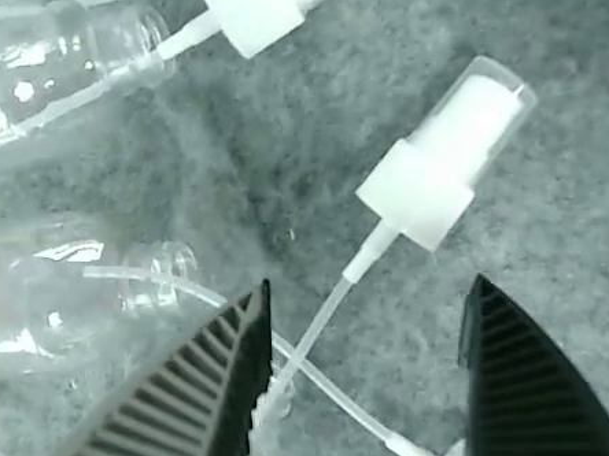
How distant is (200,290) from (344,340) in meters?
0.041

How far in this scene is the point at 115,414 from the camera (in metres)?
0.094

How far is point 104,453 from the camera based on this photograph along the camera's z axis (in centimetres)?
8.7

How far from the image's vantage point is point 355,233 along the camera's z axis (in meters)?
0.158

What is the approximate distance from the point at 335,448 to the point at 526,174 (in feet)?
0.293

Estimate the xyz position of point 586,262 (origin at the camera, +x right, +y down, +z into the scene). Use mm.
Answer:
(67, 8, 144)

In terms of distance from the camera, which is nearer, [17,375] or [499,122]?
[499,122]

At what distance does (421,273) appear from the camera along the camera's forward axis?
15.5cm

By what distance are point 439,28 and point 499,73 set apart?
0.057 ft

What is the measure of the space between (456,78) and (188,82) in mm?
68

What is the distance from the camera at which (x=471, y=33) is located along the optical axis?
141 mm

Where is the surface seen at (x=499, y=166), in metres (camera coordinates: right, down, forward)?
(0.047, -0.015, 0.145)

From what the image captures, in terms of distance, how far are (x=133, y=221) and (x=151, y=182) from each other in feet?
0.040

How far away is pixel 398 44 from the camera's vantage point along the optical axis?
14.6 centimetres

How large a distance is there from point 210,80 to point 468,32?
2.56 inches

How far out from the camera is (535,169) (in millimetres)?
143

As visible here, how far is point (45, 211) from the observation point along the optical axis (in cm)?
18.2

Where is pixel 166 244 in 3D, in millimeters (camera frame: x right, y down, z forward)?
(-38, 5, 171)

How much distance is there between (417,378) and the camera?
16.0 cm
